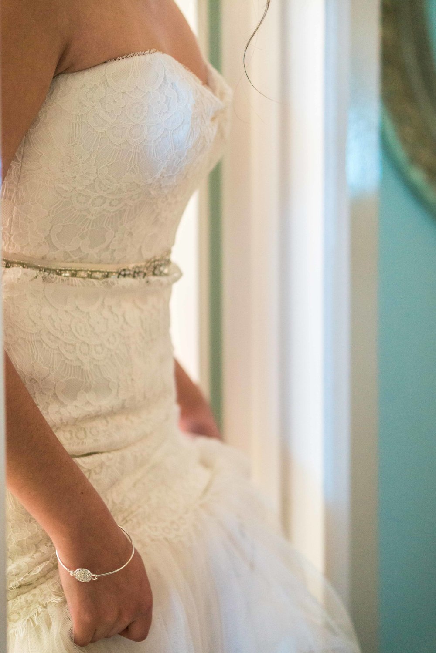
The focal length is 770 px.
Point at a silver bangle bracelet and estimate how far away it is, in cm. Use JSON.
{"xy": [94, 577], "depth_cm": 63.1}
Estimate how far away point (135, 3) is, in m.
0.71
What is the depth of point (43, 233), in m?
0.69
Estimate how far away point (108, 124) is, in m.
0.68
